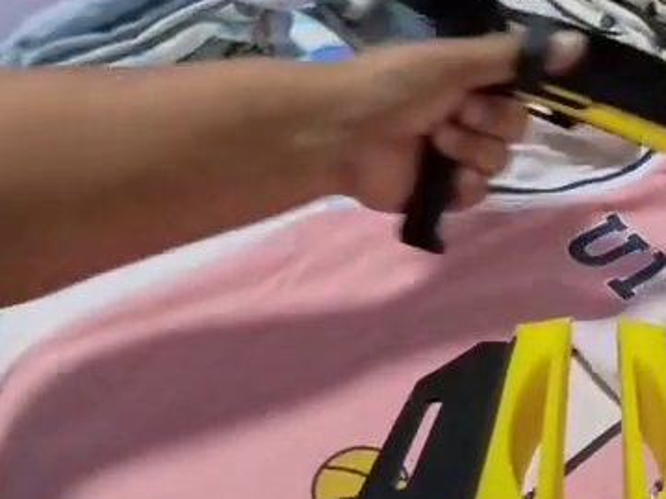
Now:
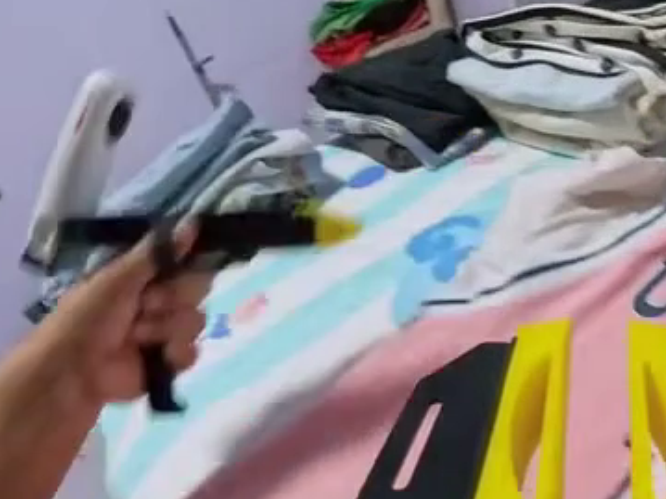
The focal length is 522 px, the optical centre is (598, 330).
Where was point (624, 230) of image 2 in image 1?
[576, 178]
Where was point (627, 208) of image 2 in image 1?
[584, 159]
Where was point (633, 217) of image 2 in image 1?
[587, 169]
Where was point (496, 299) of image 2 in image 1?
hidden
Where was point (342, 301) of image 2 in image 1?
hidden
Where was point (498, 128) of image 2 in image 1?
hidden
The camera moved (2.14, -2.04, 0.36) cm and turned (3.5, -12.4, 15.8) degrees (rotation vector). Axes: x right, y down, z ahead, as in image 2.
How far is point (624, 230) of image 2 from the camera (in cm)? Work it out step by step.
In image 1: (576, 178)
Lens distortion: small
Corrected for the turn = (576, 178) rotated by (-3.5, 12.4, -15.8) degrees = (652, 207)
Shift in x = 652 - 624 = 28 px
Pixels from centre = 652 - 598 = 54 px
Depth = (focal length * move right - pixels from centre * move ahead) / shift = (522 * 2.14 - 54 * 0.36) / 28 = (1117.08 - 19.44) / 28 = 1097.64 / 28 = 39.2 cm
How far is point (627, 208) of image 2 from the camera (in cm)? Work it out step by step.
In image 1: (584, 159)
Lens distortion: small
Corrected for the turn = (584, 159) rotated by (-3.5, 12.4, -15.8) degrees = (654, 187)
Shift in x = 654 - 627 = 27 px
Pixels from centre = 654 - 598 = 56 px
Depth = (focal length * move right - pixels from centre * move ahead) / shift = (522 * 2.14 - 56 * 0.36) / 27 = (1117.08 - 20.16) / 27 = 1096.92 / 27 = 40.6 cm
